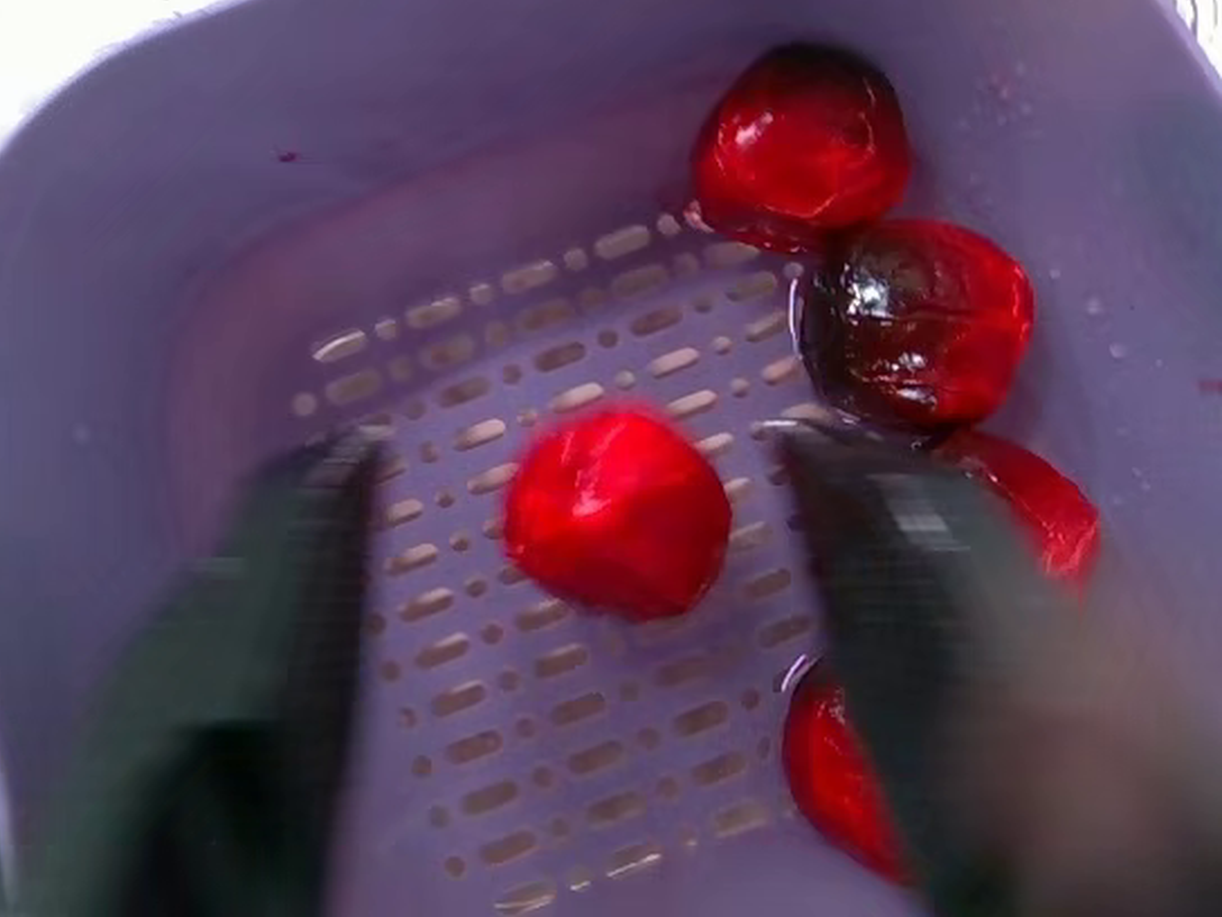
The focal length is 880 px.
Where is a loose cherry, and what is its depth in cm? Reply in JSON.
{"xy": [618, 509], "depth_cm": 11.2}
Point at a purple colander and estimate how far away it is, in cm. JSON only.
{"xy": [120, 288], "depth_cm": 12.5}
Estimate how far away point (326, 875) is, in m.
0.070
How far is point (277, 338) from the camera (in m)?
0.153
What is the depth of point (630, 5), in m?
0.115
